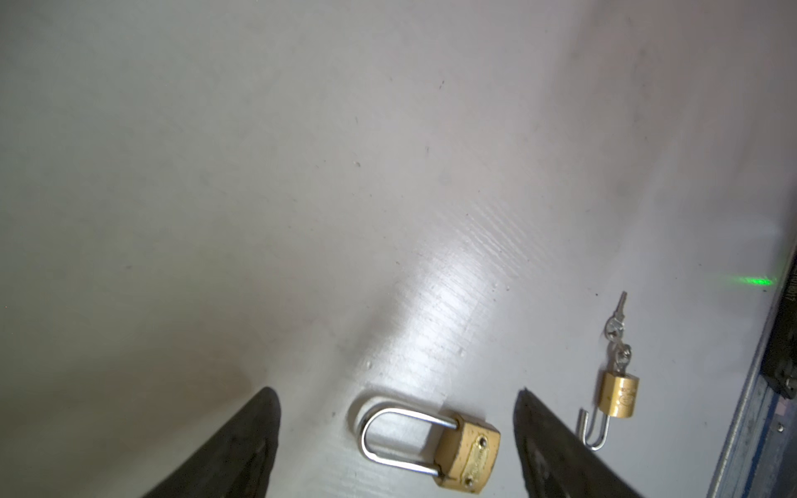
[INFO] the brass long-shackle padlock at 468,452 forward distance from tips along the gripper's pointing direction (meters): 0.014
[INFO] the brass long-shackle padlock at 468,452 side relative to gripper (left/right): right
